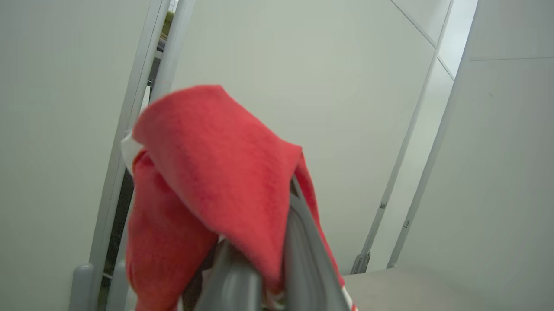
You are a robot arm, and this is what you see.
### the depth at the surface at x=456, y=108 in centimetres? No need to be exact. Don't use digits.
Eighty-four centimetres.

### The surface at x=351, y=245 and the surface at x=62, y=36: which one is nearer to the camera?
The surface at x=62, y=36.

### With the surface at x=76, y=214 as zero, what's the depth of the surface at x=345, y=263 in centimetres? No need to be exact. Don't use digits.
Sixty-one centimetres.

### Range to the surface at x=365, y=139 in centimetres? No need to be exact. Don't use digits.
Eighty-seven centimetres.

### What depth would a depth sensor at the camera report for the surface at x=366, y=201 in centimetres? No need to be exact. Don't use digits.
One hundred centimetres.

